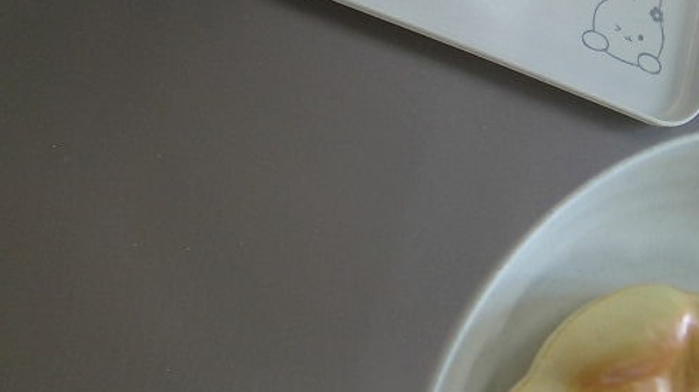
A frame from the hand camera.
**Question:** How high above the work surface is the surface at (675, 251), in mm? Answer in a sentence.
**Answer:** It's 199 mm up.

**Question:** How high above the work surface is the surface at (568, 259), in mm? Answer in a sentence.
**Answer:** Its height is 202 mm.

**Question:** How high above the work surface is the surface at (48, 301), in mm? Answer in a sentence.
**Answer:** Its height is 0 mm.

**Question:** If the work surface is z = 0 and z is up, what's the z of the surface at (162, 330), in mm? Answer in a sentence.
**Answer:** Its height is 0 mm.

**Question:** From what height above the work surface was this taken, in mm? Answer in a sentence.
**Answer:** The camera is at 342 mm.

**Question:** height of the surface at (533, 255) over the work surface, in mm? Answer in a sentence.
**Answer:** It's 203 mm up.

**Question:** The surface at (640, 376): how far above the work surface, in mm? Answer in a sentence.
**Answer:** Its height is 210 mm.

